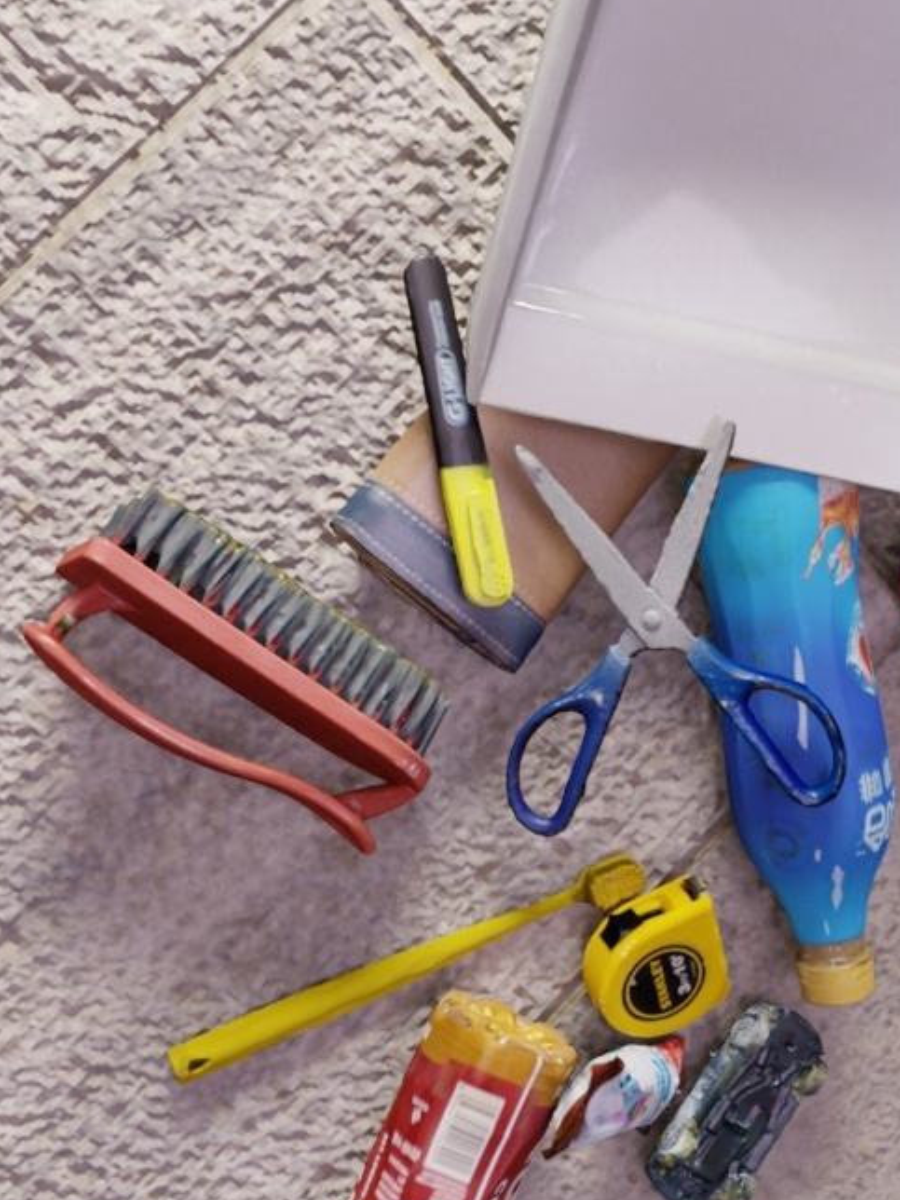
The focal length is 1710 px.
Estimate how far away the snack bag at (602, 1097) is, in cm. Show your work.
Opposite edges: (540, 1155), (683, 1039)
Actual size across the view ≈ 6.9 cm
Apparent size = √((683 − 540)² + (1155 − 1039)²) = 184 px
Depth = focal length × actual size / apparent size = 1710 × 6.9 / 184 = 64.1 cm
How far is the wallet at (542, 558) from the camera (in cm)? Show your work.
Opposite edges: (665, 443), (501, 669)
Actual size across the view ≈ 10.3 cm
Apparent size = √((665 − 501)² + (669 − 443)²) = 279 px
Depth = focal length × actual size / apparent size = 1710 × 10.3 / 279 = 63.1 cm
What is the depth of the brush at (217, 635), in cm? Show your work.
Opposite edges: (65, 554), (417, 795)
Actual size across the view ≈ 14.7 cm
Apparent size = √((417 − 65)² + (795 − 554)²) = 427 px
Depth = focal length × actual size / apparent size = 1710 × 14.7 / 427 = 58.9 cm
